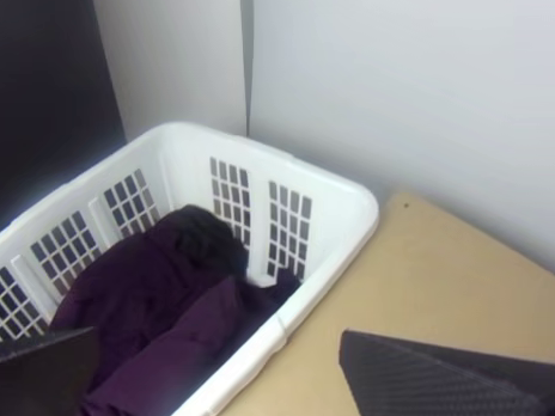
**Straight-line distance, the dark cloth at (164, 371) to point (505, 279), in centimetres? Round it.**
42 cm.

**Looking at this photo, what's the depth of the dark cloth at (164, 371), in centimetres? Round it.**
42 cm.

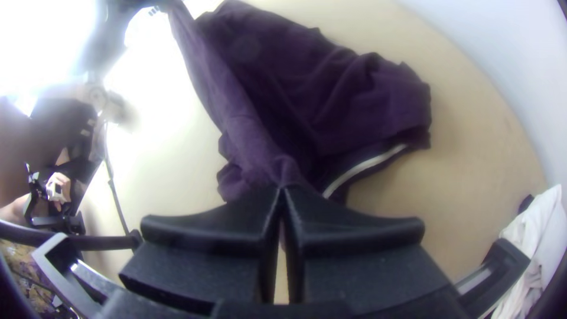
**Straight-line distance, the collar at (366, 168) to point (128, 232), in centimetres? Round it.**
46 cm.

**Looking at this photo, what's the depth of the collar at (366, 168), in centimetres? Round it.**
23 cm.

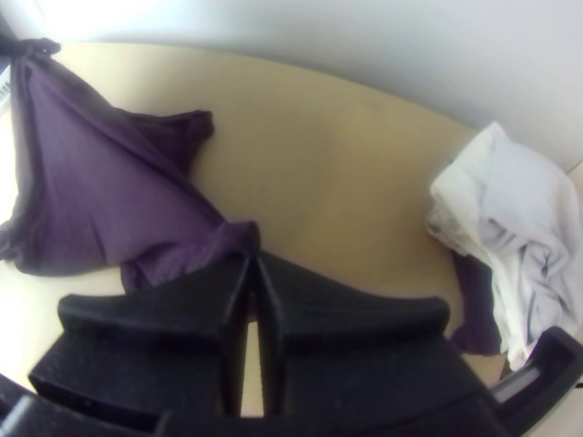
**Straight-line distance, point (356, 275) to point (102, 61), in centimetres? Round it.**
66 cm.

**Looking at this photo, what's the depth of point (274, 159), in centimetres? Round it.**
36 cm.

